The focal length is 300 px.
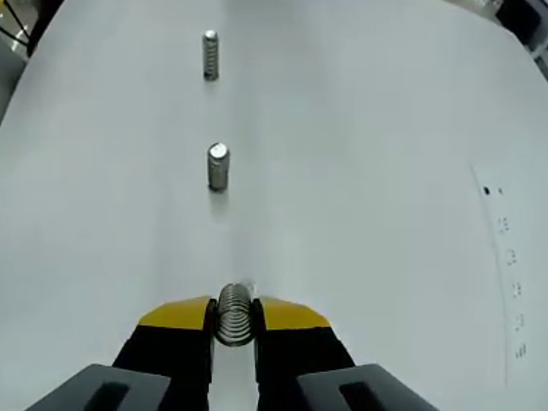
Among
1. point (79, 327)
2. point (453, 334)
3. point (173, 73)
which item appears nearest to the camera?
point (79, 327)

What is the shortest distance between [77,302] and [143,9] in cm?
38.2

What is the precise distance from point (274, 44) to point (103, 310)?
34.1cm

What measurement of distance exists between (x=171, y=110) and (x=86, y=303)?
7.73 inches

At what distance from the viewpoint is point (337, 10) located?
387 mm

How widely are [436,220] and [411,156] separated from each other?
76 mm

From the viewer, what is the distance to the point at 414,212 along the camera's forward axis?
27.6cm

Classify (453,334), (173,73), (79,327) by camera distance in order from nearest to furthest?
(79,327) < (453,334) < (173,73)

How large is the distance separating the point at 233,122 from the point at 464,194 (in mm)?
276

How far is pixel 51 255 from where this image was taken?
0.642 ft

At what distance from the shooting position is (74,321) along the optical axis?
0.183 metres

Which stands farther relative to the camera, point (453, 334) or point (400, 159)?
point (400, 159)

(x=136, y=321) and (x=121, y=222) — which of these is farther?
(x=121, y=222)

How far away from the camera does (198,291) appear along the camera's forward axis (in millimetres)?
215

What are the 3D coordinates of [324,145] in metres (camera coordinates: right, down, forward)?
(0.050, -0.058, 0.284)

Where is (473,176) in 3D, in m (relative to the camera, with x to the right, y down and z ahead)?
(0.254, -0.028, 0.313)

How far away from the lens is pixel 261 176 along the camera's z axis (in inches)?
10.20

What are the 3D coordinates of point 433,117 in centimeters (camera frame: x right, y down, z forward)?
(21.2, -10.6, 33.4)

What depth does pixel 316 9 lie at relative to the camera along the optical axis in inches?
14.87

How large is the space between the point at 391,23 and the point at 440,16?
0.207 meters

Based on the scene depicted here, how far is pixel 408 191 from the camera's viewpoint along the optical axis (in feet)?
0.930

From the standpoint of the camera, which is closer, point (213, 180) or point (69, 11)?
point (213, 180)

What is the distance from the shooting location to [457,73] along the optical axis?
0.392 m
